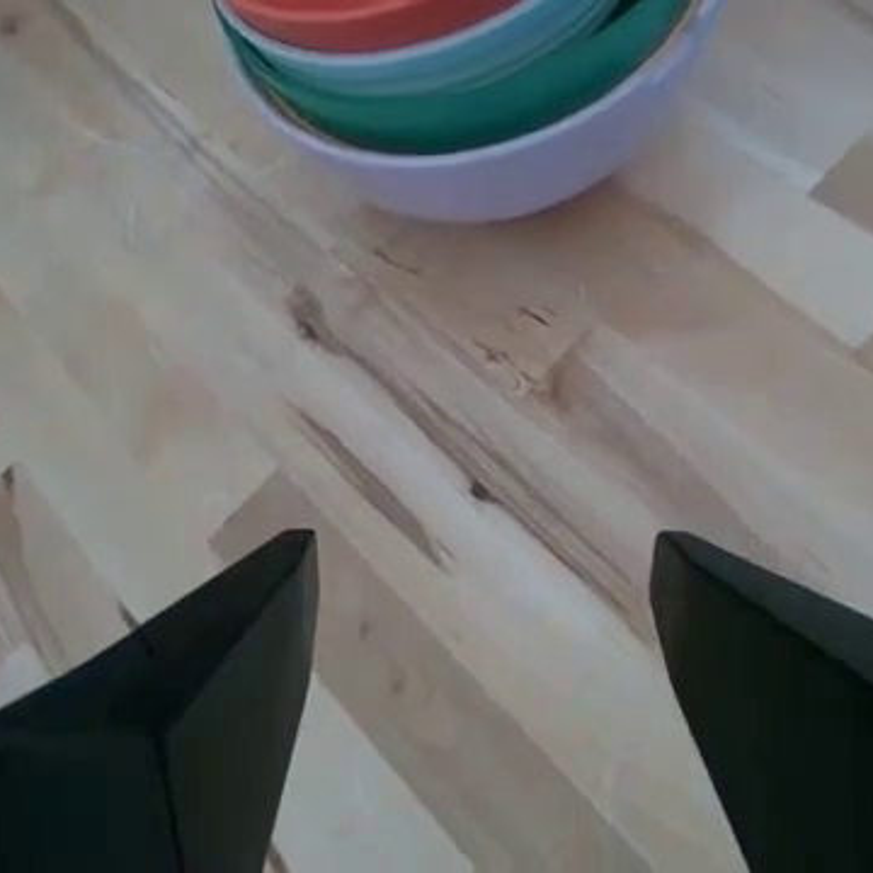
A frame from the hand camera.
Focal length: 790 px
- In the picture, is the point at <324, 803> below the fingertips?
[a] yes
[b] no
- [a]
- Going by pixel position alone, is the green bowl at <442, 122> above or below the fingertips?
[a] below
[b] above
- [b]
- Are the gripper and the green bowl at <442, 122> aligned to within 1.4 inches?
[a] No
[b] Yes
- [a]
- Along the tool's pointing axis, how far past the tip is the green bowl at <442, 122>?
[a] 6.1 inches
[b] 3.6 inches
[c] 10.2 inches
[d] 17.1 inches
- [a]
